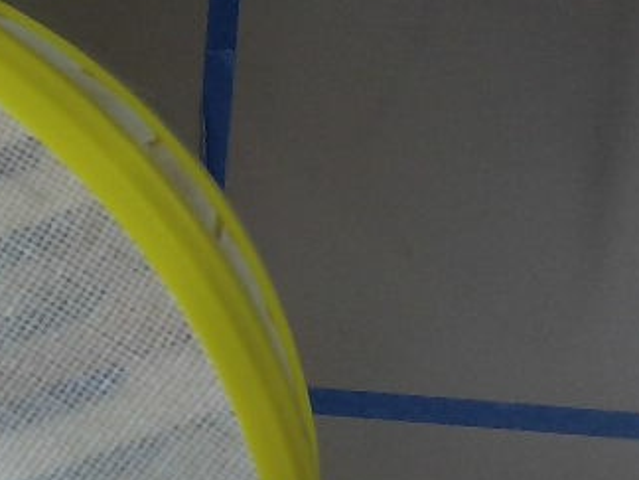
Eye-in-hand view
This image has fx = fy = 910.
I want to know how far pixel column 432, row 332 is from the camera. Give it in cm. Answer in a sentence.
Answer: The estimated depth of pixel column 432, row 332 from the camera is 32.2 cm.
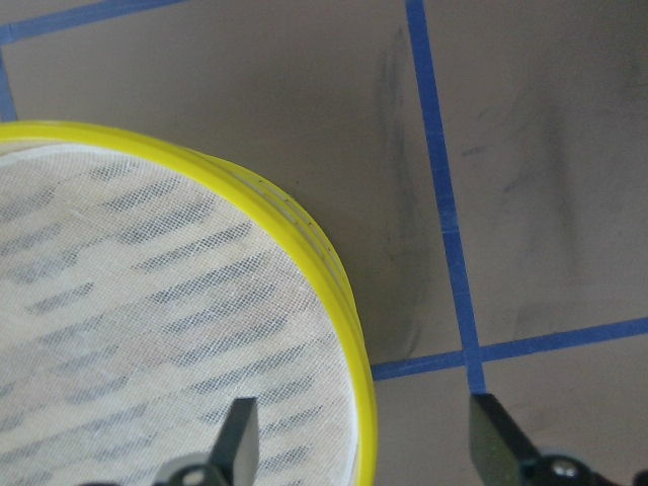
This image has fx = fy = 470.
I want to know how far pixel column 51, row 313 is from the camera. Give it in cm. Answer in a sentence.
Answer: The estimated depth of pixel column 51, row 313 from the camera is 19.5 cm.
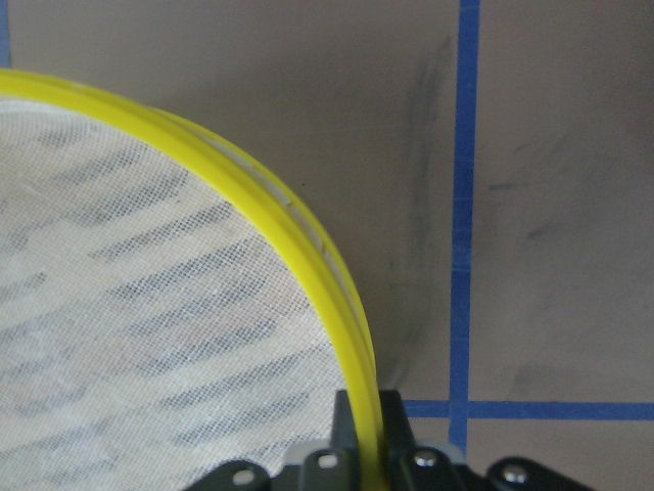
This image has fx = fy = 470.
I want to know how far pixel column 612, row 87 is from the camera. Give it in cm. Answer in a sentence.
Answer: The estimated depth of pixel column 612, row 87 from the camera is 23.0 cm.
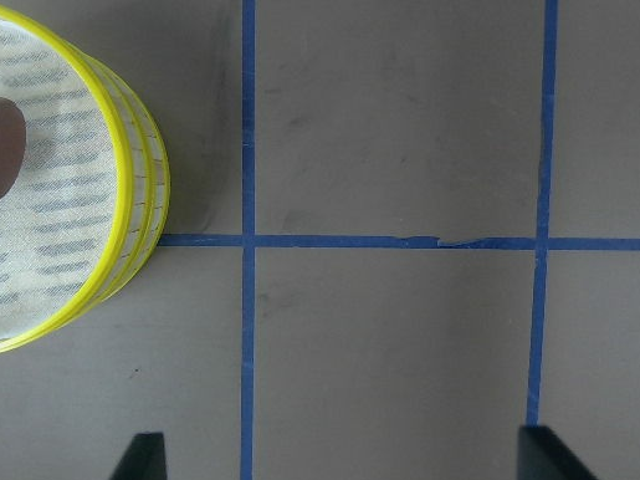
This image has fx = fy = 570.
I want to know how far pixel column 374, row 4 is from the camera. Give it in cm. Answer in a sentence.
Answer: The estimated depth of pixel column 374, row 4 from the camera is 44.5 cm.
